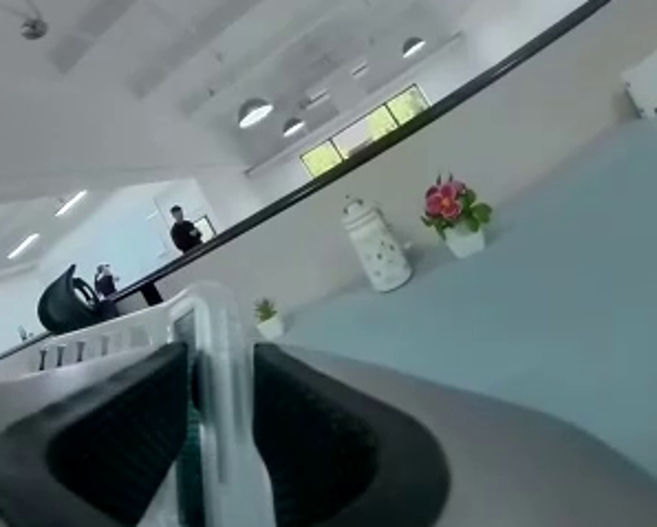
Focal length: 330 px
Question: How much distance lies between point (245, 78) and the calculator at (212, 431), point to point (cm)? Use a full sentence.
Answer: distance from point (245, 78) to the calculator at (212, 431) is roughly 538.6 cm

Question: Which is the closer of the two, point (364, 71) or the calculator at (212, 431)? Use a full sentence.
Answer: Measured from the camera, the closer of point (364, 71) and the calculator at (212, 431) is the calculator at (212, 431).

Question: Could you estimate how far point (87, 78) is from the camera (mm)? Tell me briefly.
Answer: Point (87, 78) appears at a camera distance of 2688 mm.

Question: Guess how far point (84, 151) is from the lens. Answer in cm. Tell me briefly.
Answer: The distance between the lens and point (84, 151) is 274.9 cm.

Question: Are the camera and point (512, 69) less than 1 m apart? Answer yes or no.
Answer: Yes

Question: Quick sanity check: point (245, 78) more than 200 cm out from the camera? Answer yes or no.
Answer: Yes

